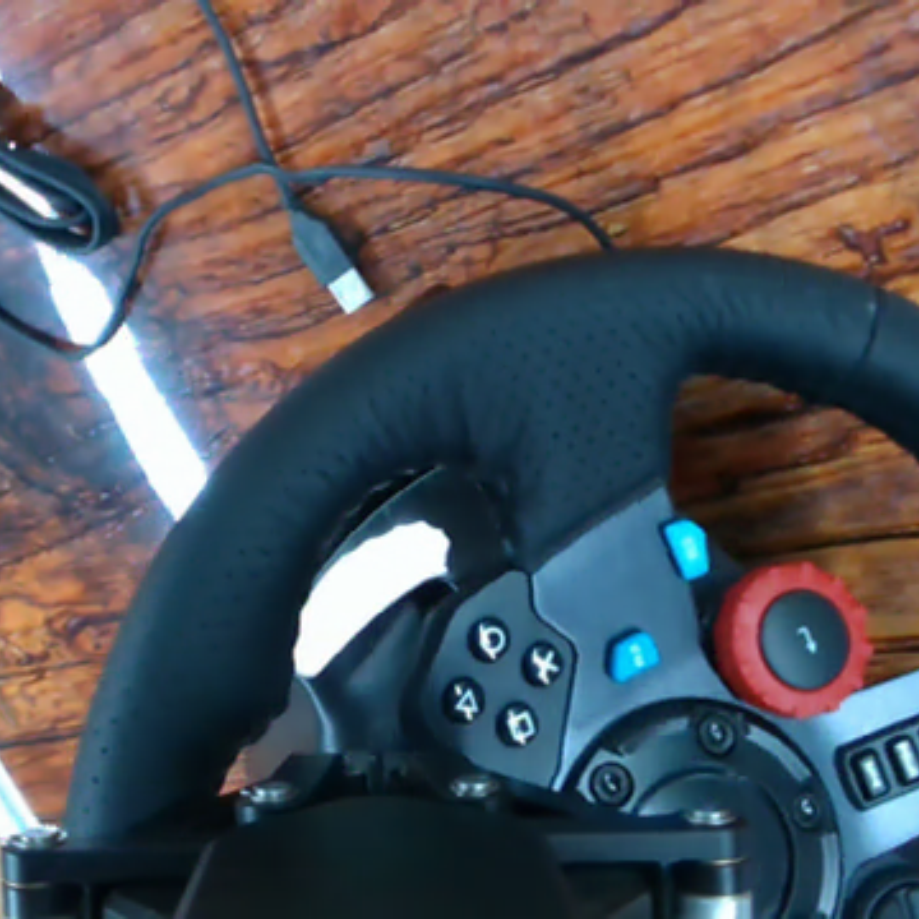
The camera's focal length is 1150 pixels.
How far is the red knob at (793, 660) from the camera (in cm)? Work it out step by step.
True size ≈ 3.4 cm
Edge pixels: (783, 564), (800, 716)
Size in the image = √((800 - 783)² + (716 - 564)²) = 153 px
Depth = focal length × true size / size in the image = 1150 × 3.4 / 153 = 25.6 cm
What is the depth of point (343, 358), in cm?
24.6
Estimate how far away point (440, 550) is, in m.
0.286
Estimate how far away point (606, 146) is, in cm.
36.2
